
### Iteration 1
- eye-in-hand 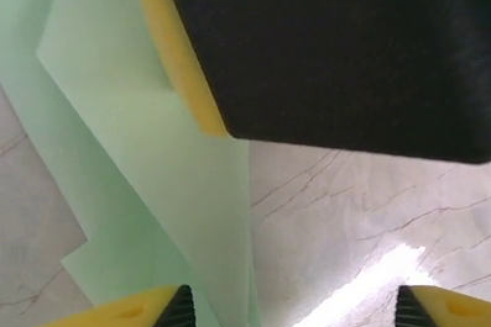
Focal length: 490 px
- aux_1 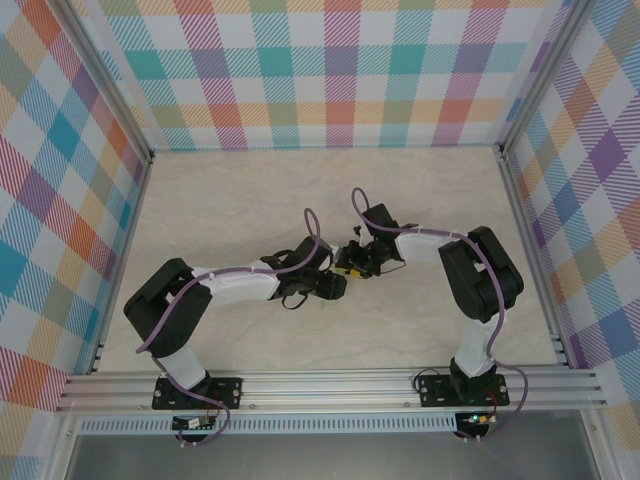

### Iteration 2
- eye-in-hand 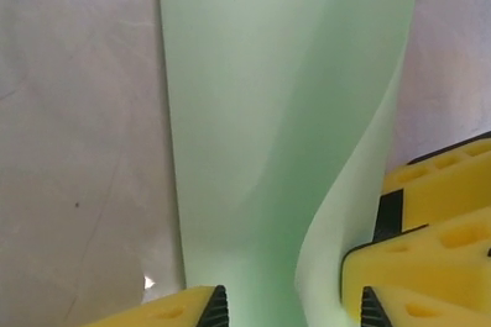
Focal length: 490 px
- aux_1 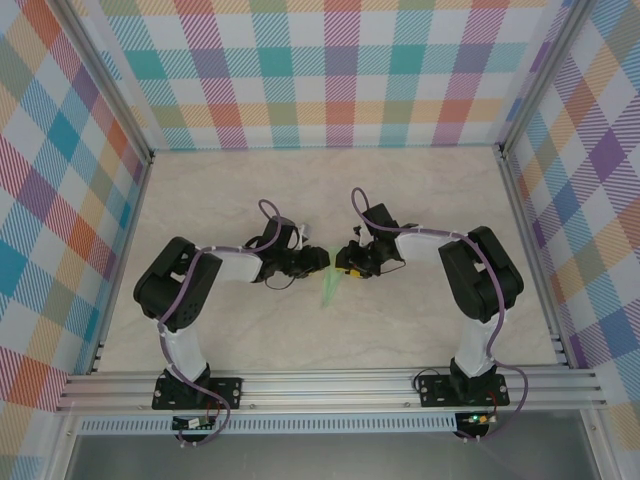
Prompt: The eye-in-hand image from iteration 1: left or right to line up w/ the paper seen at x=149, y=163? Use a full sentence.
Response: The paper seen at x=149, y=163 is positioned to the gripper's left.


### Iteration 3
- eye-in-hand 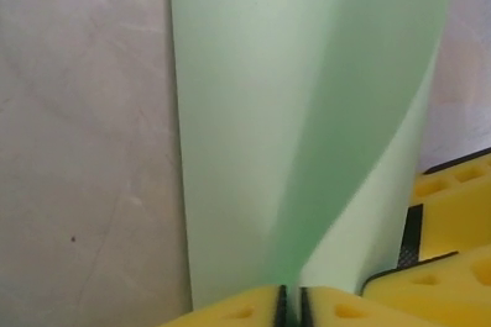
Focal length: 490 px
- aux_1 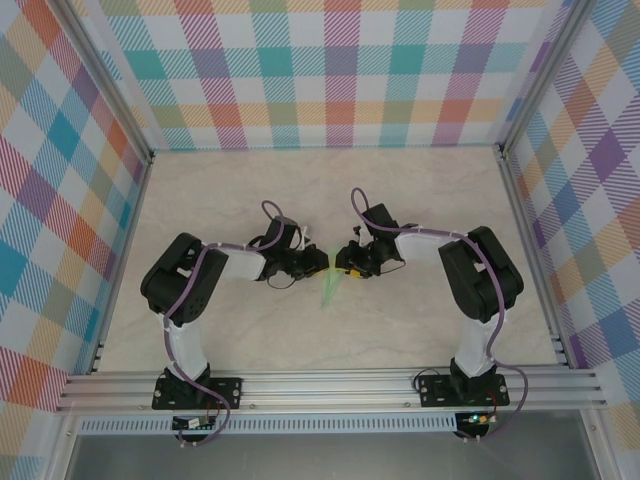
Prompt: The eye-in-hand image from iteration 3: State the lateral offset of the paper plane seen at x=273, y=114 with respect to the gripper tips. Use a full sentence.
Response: Measured left/right from the fingertips, the paper plane seen at x=273, y=114 sits 0.4 cm left.

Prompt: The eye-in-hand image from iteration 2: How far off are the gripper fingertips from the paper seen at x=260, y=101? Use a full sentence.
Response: The distance from the fingertips to the paper seen at x=260, y=101 is 4.6 cm.

